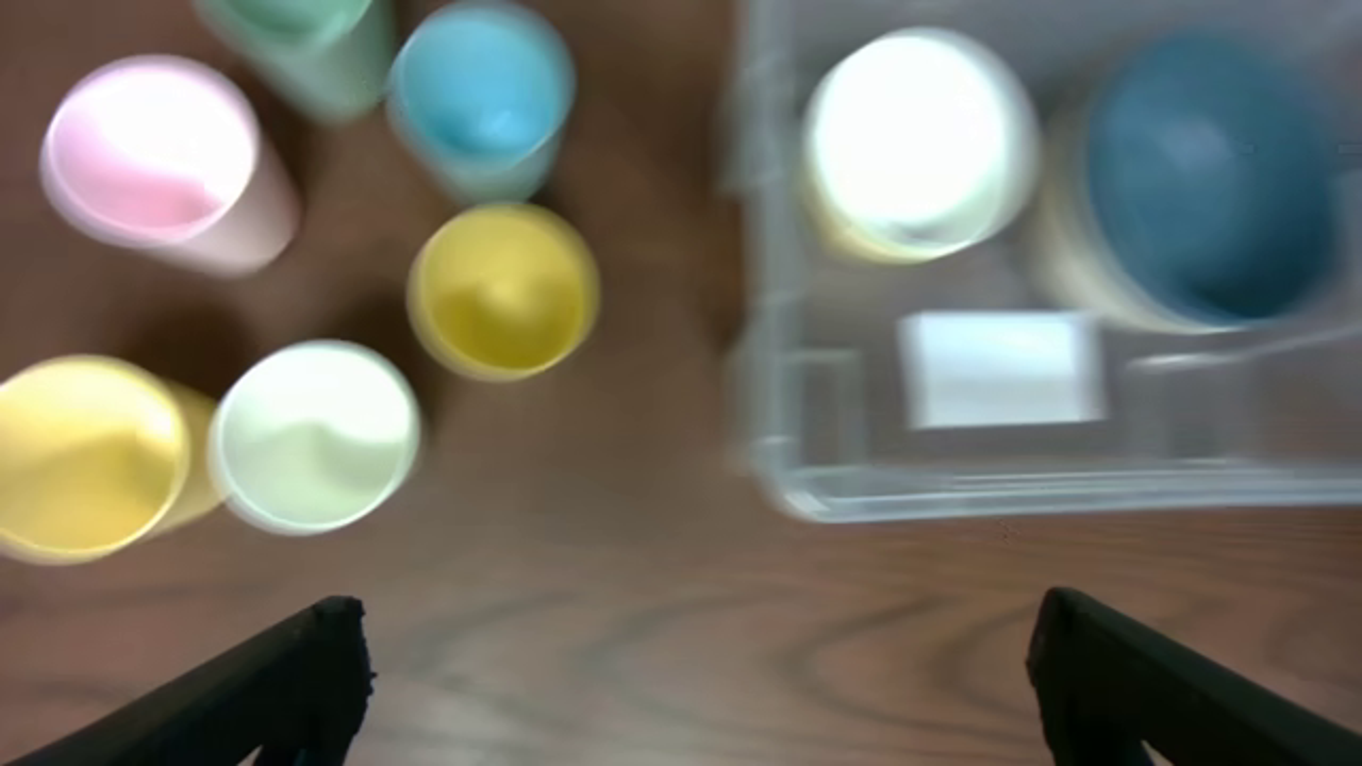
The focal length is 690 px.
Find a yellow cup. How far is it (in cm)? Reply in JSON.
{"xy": [503, 294], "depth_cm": 38.0}
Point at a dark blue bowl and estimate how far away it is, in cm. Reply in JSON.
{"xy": [1207, 150], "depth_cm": 43.0}
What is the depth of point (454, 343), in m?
0.313
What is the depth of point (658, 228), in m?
0.403
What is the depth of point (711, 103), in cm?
41.7
